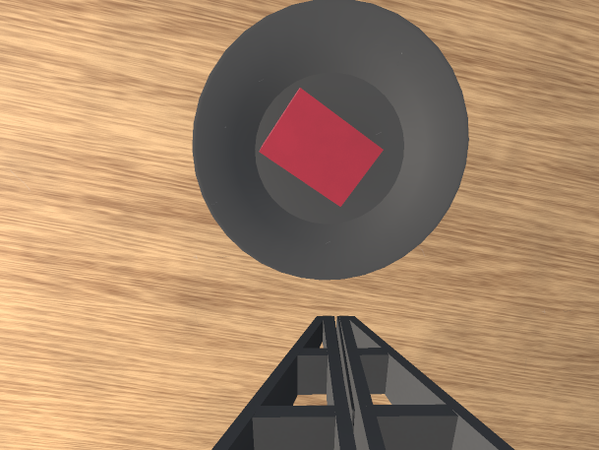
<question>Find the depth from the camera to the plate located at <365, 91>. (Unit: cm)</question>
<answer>roughly 29.2 centimeters</answer>
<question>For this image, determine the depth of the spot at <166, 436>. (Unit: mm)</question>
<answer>roughly 406 millimeters</answer>
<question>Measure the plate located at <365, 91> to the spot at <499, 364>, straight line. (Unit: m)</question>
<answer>roughly 0.309 meters</answer>
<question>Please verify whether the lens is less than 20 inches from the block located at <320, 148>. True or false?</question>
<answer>true</answer>
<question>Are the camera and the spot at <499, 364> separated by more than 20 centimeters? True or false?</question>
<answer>true</answer>
